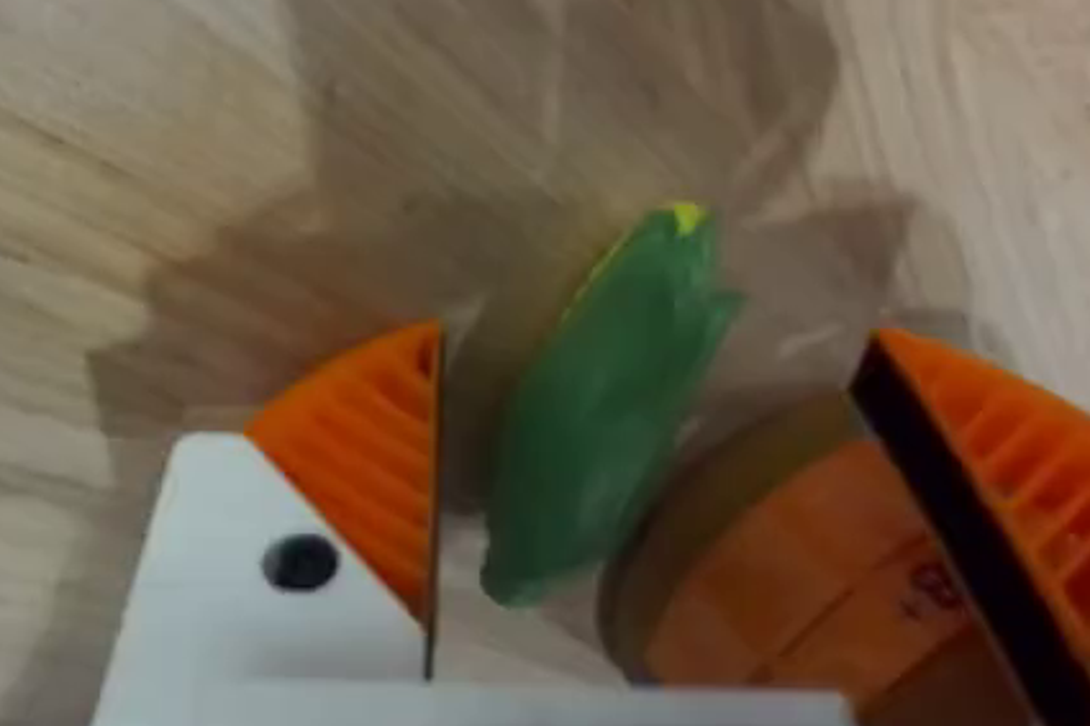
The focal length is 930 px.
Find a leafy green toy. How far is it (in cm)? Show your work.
Position in the image: (609, 386)
Opposite edges: (506, 605), (694, 206)
Apparent size = √((694 − 506)² + (605 − 206)²) = 441 px
True size ≈ 10.0 cm
Depth = focal length × true size ÷ apparent size = 930 × 10.0 ÷ 441 = 21.1 cm
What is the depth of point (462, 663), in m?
0.259
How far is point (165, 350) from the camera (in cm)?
17.2
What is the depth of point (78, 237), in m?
0.155
